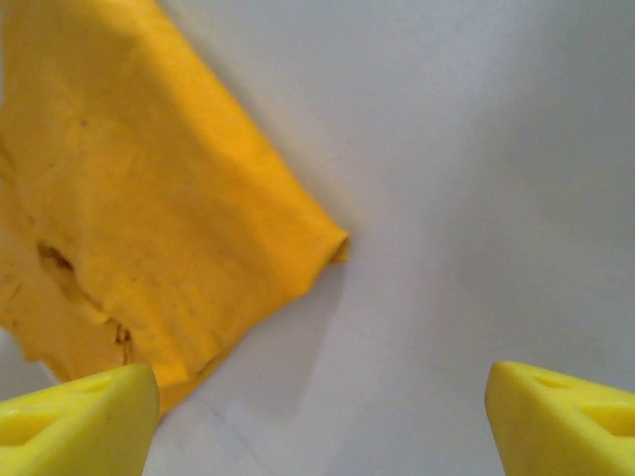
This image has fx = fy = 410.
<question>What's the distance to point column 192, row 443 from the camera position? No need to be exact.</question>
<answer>34 cm.</answer>
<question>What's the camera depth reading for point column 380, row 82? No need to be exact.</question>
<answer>14 cm.</answer>
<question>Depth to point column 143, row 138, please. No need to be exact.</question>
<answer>20 cm.</answer>
